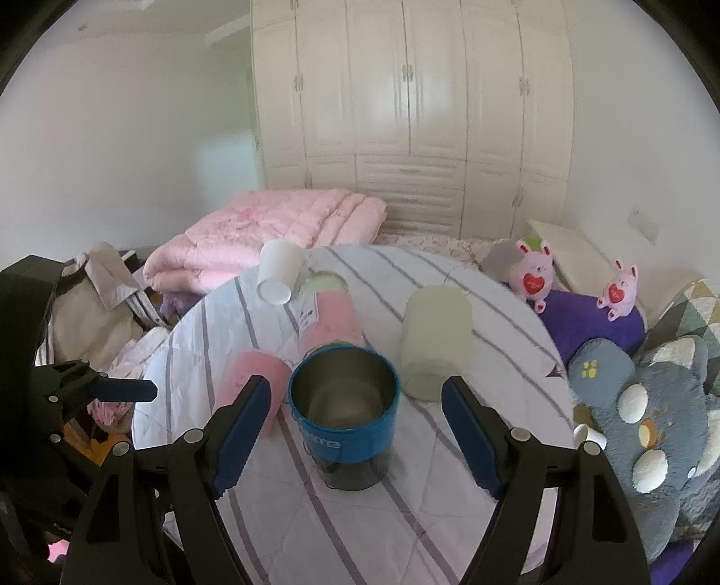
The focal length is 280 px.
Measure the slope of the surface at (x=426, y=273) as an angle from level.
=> ~0°
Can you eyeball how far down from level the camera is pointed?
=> ~34°
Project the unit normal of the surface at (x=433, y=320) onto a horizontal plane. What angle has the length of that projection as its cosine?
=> ~77°
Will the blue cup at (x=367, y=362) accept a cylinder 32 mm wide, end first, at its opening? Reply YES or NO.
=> YES
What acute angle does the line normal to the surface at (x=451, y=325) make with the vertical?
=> ~14°
